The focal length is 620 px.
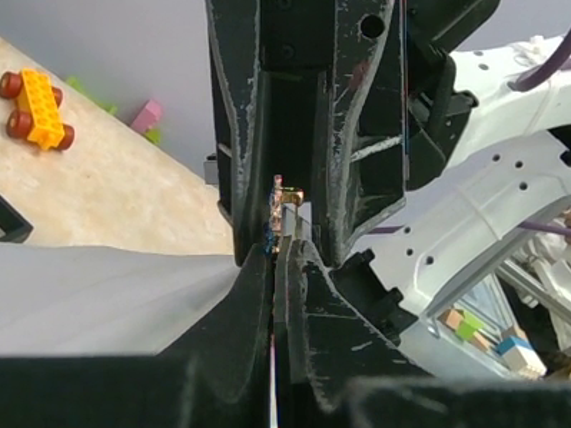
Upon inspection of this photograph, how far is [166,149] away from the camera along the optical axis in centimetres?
87.6

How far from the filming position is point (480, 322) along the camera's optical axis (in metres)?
1.05

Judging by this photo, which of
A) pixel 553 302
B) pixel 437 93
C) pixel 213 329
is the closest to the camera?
pixel 213 329

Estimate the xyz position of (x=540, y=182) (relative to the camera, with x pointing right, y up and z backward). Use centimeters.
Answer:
(21.5, 2.7, -52.0)

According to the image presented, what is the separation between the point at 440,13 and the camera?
0.30 meters

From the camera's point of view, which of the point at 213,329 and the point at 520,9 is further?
the point at 520,9

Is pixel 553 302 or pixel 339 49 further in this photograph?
pixel 553 302

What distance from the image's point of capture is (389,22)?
216 millimetres

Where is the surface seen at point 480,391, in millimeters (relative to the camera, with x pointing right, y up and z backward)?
(10, -9, -34)

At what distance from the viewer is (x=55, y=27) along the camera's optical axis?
0.79 m

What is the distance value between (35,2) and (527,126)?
25.16 inches

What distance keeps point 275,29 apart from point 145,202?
49.9cm

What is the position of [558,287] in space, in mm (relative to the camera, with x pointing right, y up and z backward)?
(665, -176, -1515)

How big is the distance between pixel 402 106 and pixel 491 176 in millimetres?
347

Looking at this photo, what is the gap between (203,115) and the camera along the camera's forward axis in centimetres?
85.2

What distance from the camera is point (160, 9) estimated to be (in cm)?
77.8

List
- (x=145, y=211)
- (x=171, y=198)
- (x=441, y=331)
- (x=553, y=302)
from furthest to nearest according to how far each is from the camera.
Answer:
1. (x=553, y=302)
2. (x=441, y=331)
3. (x=171, y=198)
4. (x=145, y=211)

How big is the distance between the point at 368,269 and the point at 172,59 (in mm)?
420

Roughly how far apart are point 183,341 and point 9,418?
5.8 cm

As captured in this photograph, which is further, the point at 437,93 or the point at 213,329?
the point at 437,93

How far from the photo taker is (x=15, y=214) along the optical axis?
1.702 feet

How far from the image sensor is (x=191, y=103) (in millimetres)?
844

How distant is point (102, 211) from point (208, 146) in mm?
276
